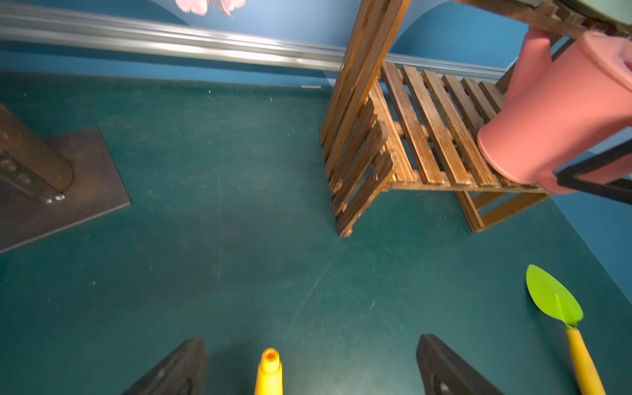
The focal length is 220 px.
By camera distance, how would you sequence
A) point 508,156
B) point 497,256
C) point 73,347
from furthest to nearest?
point 497,256 → point 508,156 → point 73,347

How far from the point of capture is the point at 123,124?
1.123ft

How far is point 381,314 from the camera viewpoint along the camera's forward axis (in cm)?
32.1

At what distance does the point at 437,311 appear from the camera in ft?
1.134

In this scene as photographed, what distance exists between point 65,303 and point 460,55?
2.834 ft

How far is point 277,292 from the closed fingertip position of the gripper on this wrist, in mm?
215

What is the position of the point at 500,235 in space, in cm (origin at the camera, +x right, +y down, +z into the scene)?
(38.2, 4.8, 44.8)

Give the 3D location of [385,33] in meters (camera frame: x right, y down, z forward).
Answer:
(0.073, -0.165, 0.220)

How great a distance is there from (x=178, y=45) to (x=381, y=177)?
37.6 cm

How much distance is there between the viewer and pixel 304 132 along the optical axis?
43.0cm

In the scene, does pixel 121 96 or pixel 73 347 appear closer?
pixel 73 347

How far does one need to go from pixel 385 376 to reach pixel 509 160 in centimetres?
29.7

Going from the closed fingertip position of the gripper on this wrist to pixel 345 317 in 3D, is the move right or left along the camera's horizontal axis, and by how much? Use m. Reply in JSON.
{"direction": "right", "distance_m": 0.046}

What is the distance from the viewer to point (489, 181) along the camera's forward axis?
26.9 centimetres

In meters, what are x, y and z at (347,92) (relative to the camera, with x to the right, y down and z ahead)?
(0.049, -0.154, 0.309)

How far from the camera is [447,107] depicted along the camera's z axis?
1.035ft

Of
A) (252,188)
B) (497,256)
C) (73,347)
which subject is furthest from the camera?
(497,256)

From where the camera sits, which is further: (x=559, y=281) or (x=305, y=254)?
(x=559, y=281)

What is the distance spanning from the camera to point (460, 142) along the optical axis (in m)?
0.289

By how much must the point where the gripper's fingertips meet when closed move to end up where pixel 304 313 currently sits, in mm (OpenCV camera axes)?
(-10, 79, 201)

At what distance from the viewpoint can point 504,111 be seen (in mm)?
272

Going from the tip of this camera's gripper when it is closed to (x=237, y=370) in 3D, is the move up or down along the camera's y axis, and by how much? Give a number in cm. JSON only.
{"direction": "down", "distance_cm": 12.1}

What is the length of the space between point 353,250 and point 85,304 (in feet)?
1.105

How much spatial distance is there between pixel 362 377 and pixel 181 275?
0.260 meters

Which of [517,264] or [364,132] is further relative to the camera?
[517,264]

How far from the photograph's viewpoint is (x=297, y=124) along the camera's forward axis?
0.434 metres
